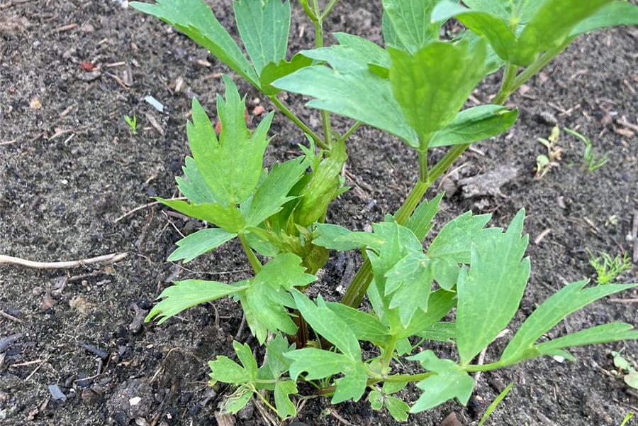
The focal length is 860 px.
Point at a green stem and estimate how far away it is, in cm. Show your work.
Pixel: (443, 166)
Opposite edges: (341, 300), (568, 40)
Span in the image = √((568 - 341)² + (300 - 40)²) = 345 px
Physical span ≈ 18.0 cm
Distance from the camera = focal length · physical span / span in the image = 860 · 18.0 / 345 = 44.9 cm
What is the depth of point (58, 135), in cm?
67.1
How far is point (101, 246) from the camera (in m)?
0.62
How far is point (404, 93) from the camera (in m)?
0.39
